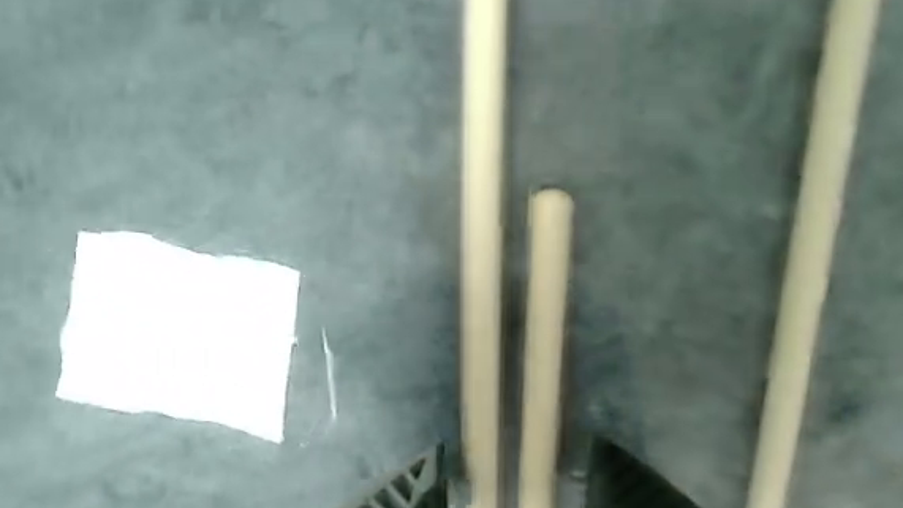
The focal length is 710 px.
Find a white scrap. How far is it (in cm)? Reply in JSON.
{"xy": [176, 333], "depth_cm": 10.9}
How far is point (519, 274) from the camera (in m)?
0.108
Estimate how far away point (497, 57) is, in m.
0.094
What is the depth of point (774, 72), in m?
0.099
